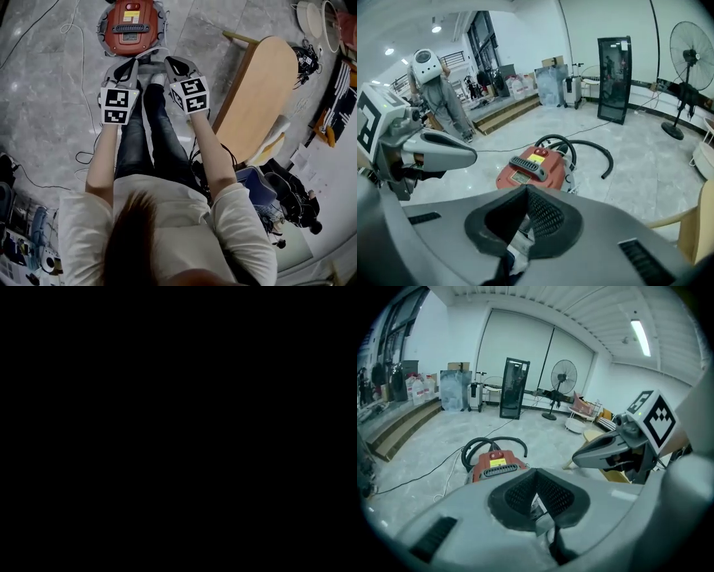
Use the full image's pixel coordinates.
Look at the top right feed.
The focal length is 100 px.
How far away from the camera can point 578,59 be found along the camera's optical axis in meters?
1.607

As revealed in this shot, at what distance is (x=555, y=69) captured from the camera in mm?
1445

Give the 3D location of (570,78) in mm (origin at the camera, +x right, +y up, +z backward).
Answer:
(593, 1057, -1383)

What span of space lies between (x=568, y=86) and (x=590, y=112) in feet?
1.897

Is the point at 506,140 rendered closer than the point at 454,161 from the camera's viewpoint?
No

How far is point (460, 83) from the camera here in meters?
4.663

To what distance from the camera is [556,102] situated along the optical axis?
1874mm

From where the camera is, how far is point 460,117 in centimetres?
117.8

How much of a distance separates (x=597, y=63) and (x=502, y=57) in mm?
3117

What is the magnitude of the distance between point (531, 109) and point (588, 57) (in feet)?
5.502

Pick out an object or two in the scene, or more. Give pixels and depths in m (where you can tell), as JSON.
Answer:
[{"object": "dust bag", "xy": [520, 242]}, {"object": "standing fan", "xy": [688, 60]}, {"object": "red vacuum cleaner", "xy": [535, 164], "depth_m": 0.300}, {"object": "white helmet", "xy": [428, 68]}]

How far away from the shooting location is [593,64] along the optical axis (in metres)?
1.505

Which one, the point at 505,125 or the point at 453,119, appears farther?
the point at 505,125

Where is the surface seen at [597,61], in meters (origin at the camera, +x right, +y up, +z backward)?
(1.282, 1.595, -1.409)

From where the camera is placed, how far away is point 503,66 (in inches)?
82.37

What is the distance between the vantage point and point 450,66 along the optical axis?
370.3 cm

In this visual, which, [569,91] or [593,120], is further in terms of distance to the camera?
[569,91]

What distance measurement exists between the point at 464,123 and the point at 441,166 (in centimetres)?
158.1
